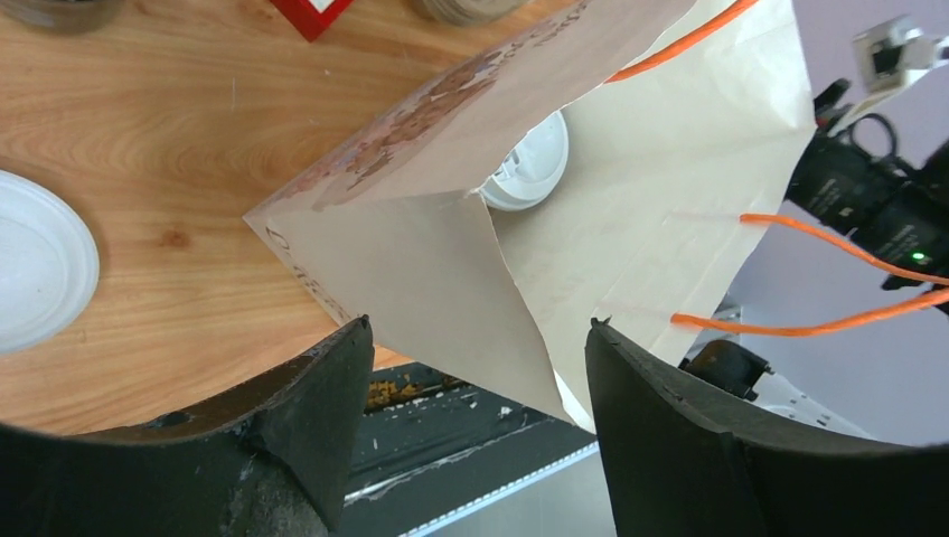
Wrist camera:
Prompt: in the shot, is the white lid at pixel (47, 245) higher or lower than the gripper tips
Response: Higher

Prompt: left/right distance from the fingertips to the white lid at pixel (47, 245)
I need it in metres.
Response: Left: 0.222 m

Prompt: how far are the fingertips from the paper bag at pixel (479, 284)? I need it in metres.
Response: About 0.015 m

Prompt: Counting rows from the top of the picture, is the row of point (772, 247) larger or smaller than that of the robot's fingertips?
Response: Smaller

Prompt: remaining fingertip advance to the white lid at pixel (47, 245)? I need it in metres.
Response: About 0.084 m

